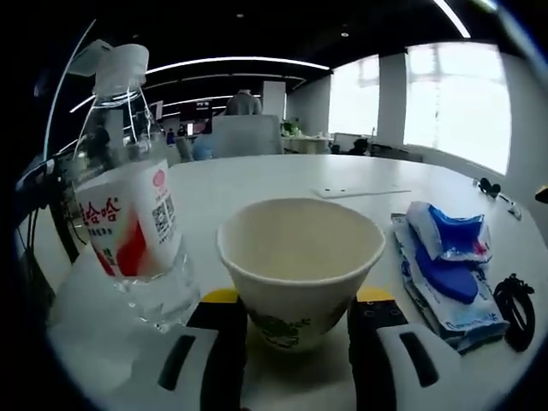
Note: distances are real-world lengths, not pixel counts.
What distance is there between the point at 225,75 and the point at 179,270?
535.4 centimetres

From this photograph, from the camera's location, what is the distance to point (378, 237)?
8.6 cm

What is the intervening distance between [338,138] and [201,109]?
7.726ft

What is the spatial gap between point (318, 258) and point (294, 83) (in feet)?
20.84

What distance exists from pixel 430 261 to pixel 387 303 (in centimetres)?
11.8

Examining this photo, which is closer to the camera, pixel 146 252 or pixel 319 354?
pixel 146 252

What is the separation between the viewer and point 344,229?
0.11 metres

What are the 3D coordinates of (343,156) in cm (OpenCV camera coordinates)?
(29.0, -30.1, 93.6)

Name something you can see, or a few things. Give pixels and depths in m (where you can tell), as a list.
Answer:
- clear water bottle [128,197]
- white table [282,175]: 0.478 m
- flat white sheet [359,191]: 0.385 m
- white paper cup [299,257]: 0.120 m
- black cable [514,309]

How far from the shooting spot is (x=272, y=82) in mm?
4515

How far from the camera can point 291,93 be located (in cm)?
562.1

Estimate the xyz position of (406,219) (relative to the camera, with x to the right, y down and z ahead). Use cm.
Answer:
(16.6, 1.2, 22.4)

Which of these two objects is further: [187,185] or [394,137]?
[394,137]

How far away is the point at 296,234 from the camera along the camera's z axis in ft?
0.39

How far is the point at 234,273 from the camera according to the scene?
6.8 centimetres

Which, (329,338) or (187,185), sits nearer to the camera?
(329,338)

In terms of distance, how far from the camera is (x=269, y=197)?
333 mm

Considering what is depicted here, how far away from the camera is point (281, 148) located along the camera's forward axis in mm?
1132
